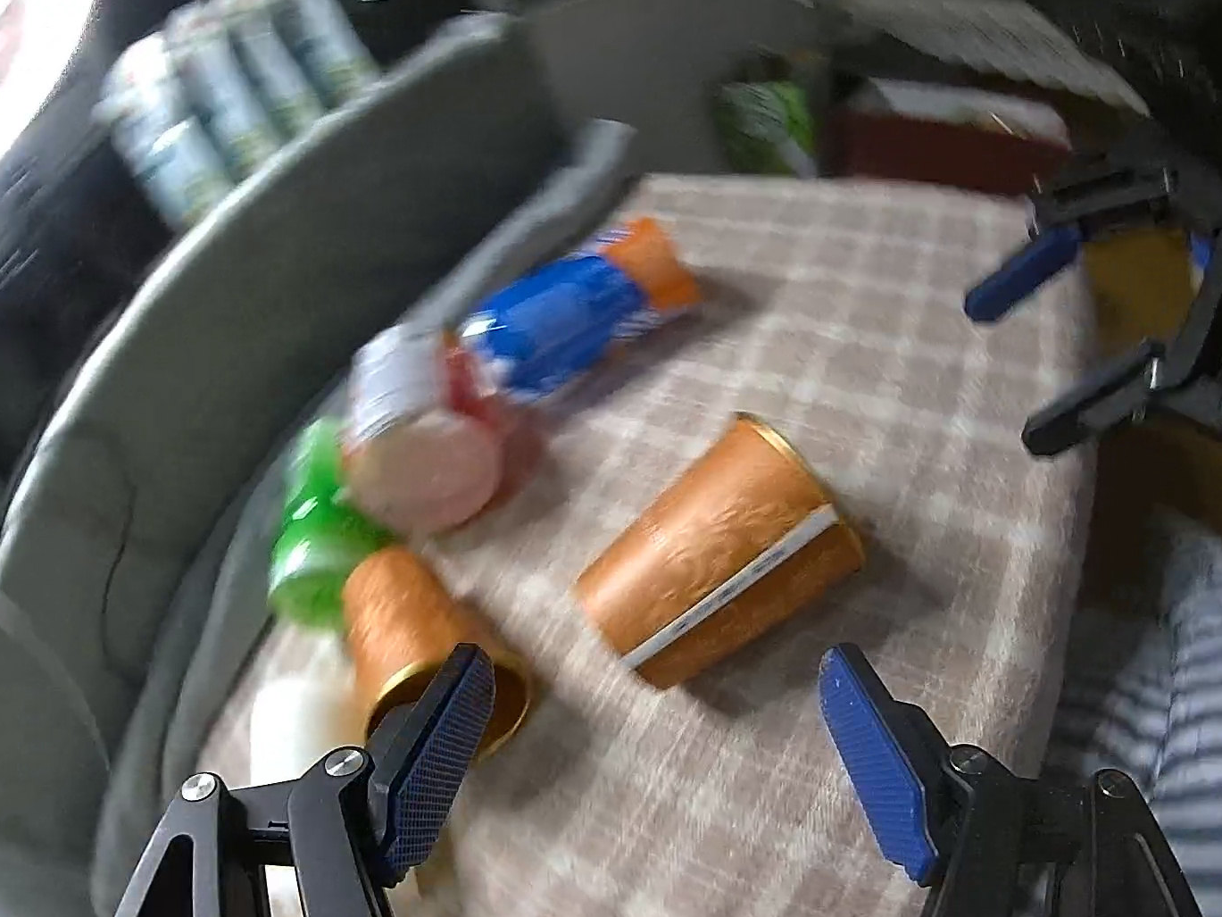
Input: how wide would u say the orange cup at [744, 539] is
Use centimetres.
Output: about 5.8 cm
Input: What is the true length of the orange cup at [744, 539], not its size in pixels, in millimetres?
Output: about 84 mm
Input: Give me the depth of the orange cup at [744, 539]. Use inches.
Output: about 6.6 in
